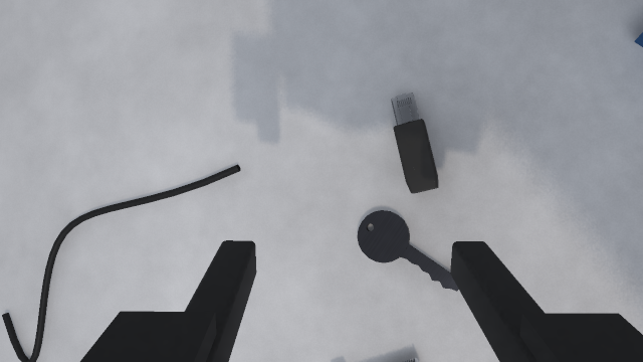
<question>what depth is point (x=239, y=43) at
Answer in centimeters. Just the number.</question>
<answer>29.0</answer>
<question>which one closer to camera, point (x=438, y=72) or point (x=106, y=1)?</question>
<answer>point (x=438, y=72)</answer>
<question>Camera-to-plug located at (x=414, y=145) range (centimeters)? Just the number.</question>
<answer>24.3</answer>
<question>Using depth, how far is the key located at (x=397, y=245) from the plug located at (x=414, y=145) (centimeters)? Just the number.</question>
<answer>5.2</answer>
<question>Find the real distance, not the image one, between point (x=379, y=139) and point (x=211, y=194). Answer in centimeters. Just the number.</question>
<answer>10.5</answer>
